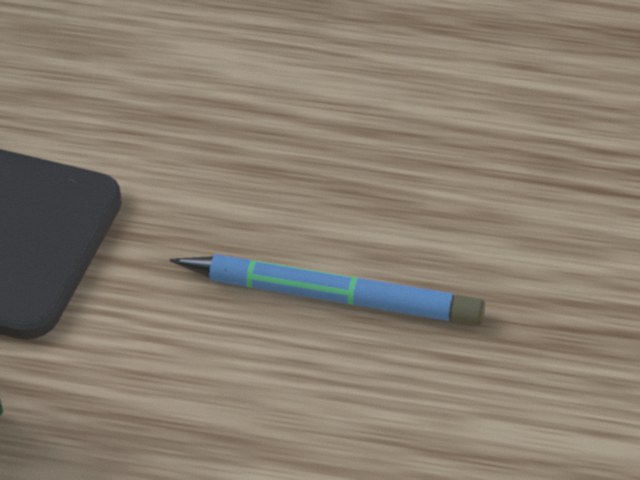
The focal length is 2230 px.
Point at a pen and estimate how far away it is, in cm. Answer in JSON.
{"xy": [337, 288], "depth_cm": 74.3}
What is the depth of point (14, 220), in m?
0.768
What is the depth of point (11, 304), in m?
0.743
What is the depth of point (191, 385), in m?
0.728
